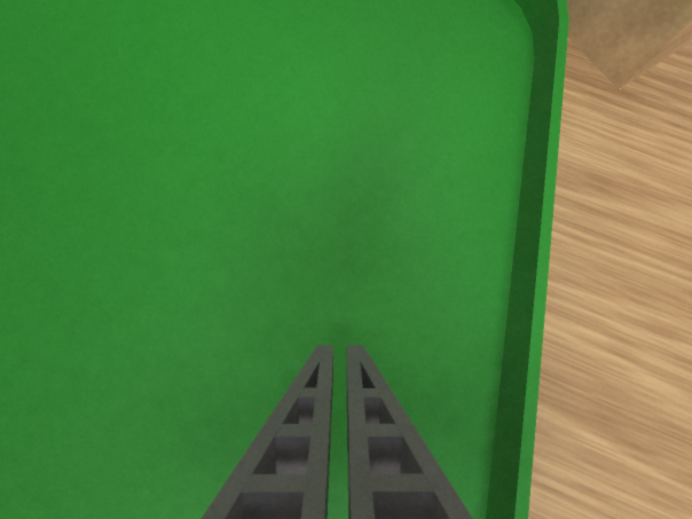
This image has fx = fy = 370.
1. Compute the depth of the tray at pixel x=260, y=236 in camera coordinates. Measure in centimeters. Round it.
14 cm
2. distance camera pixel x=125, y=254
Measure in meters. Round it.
0.14 m
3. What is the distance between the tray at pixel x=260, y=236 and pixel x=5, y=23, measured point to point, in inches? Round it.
6 in
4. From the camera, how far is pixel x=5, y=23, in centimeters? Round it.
16 cm
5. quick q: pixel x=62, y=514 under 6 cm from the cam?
No
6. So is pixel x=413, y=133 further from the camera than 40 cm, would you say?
No
